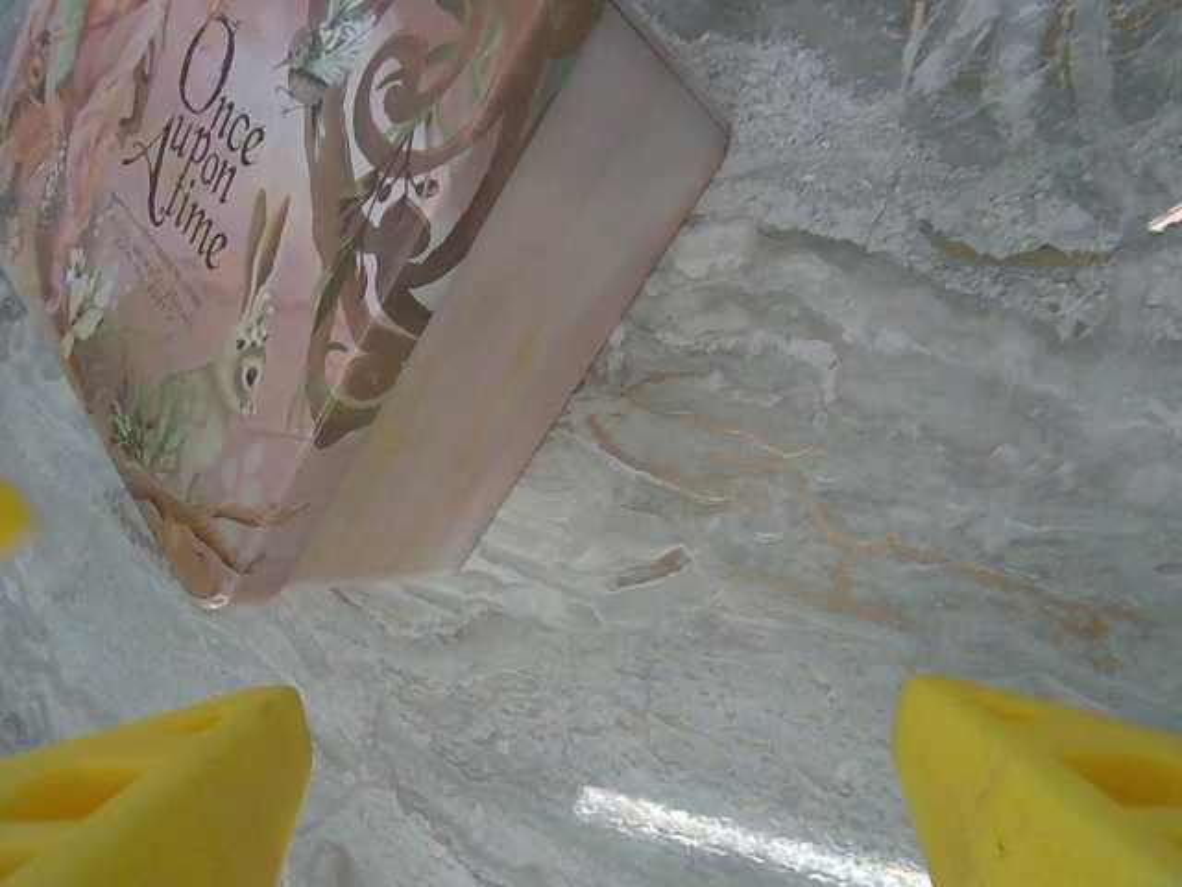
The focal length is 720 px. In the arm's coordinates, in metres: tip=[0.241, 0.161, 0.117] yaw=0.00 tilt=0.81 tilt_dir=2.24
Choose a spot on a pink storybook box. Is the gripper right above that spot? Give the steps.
Pink storybook box: pixel (329, 244)
Spot straight below the gripper: (826, 636)
Error right in the picture ≈ -0.066 m
Error up in the picture ≈ 0.083 m
Picture right, in the arm's axes = (cos(yaw), sin(yaw)) = (cos(0.00), sin(0.00)) = (1.000, 0.000)
Picture up, in the arm's axes = (-sin(yaw), cos(yaw)) = (0.000, 1.000)
Move = error right * picture right + error up * picture up = -0.066 * (1.000, 0.000) + 0.083 * (0.000, 1.000) = (-0.066, 0.083) m
Target = tip + move = (0.241, 0.161) + (-0.066, 0.083) = (0.175, 0.244) m
Distance to move = sqrt((-0.066)^2 + 0.083^2) = 0.106 m
Lined up (within 0.02 m)? 0.106 >= 0.02, so no
